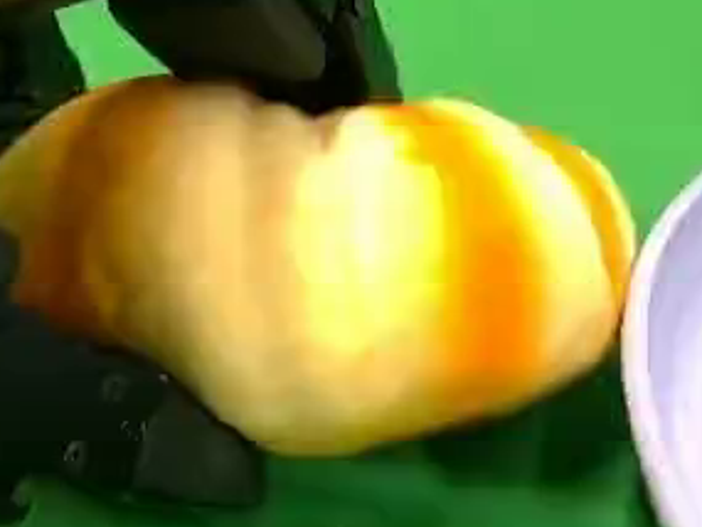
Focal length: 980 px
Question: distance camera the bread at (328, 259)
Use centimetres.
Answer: about 12.0 centimetres

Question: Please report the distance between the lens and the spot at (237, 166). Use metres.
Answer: about 0.121 metres

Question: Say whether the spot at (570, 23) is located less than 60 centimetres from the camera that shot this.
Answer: yes

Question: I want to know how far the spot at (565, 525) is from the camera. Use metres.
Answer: about 0.138 metres

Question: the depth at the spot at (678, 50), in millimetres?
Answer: about 271 millimetres

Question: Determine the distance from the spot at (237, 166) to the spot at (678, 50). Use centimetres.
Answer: about 18.7 centimetres

